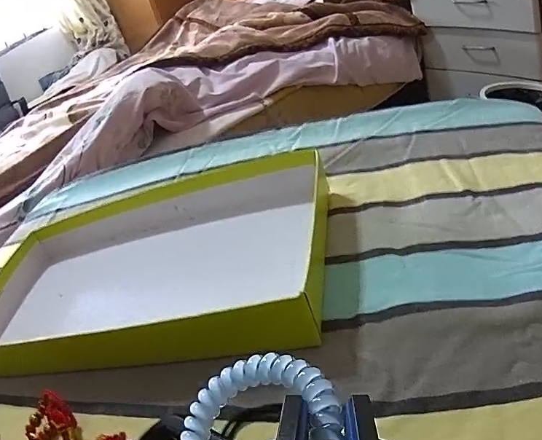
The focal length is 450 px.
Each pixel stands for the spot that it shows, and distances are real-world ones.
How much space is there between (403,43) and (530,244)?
3.699 feet

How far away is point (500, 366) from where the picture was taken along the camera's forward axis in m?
0.162

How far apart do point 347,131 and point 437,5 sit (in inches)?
37.96

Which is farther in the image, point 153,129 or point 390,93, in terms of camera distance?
point 390,93

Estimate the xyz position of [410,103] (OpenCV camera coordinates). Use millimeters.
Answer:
(430, -381, 1350)

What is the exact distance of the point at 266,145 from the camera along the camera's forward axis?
1.403 feet

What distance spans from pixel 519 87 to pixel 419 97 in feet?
1.228

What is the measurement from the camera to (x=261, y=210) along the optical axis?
0.326 metres

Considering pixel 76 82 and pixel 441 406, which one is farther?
pixel 76 82

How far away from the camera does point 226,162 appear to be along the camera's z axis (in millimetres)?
423

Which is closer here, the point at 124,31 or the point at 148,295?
the point at 148,295

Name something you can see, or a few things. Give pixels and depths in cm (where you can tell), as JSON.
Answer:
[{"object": "light blue spiral band", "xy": [209, 399]}, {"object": "striped table", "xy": [508, 319], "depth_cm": 17.8}]

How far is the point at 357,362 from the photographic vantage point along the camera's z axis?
0.190 meters

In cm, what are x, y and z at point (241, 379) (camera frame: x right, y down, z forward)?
(-1.0, 4.8, 12.9)

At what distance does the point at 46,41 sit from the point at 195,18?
1.282 meters

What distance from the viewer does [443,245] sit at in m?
0.237

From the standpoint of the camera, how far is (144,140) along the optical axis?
0.902 m

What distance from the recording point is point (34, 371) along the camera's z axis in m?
0.253
